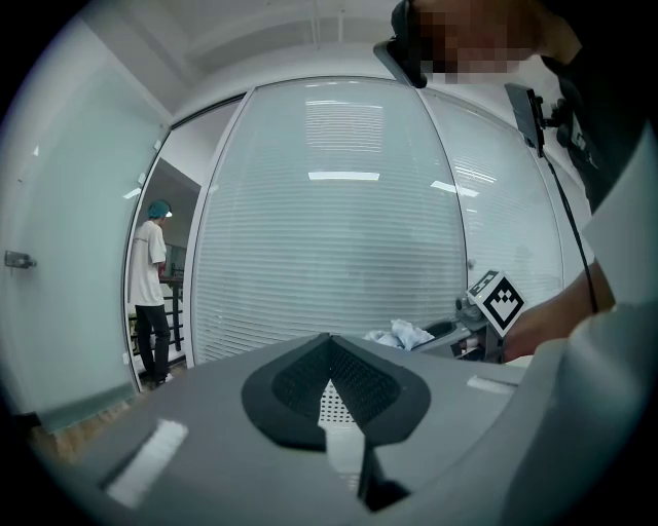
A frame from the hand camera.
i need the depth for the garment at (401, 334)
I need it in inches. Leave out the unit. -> 7.8
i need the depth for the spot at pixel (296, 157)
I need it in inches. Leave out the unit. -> 22.9
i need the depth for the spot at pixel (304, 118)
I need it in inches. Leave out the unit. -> 24.1
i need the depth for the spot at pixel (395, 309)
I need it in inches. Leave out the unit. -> 19.3
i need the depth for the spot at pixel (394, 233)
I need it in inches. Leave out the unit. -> 20.5
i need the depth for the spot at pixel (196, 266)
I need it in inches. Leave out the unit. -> 21.5
